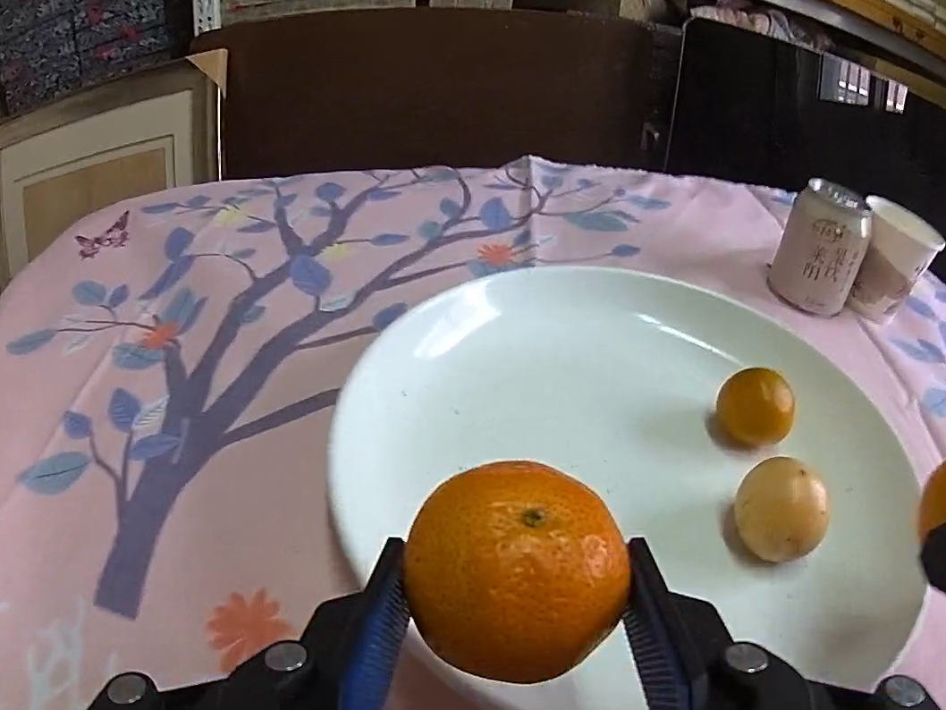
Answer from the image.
Input: If the paper cup were nudged slightly rightward in the image, would it get farther sideways from the mandarin near (516,569)?
Output: yes
Input: Would it be wrong to say the paper cup is in the right half of the picture?
Output: no
Input: Applying a synthetic depth-of-field filter focused right near the lens, which would lose more detail, the mandarin near (516,569) or the paper cup?
Output: the paper cup
Input: Suppose you skip the paper cup except when it is nearer the camera than the mandarin near (516,569). Do you skip the paper cup?
Output: yes
Input: In a y-up frame laid over the photo, is the y component of the offset vector from the paper cup toward the mandarin near (516,569) negative or positive?
Output: negative
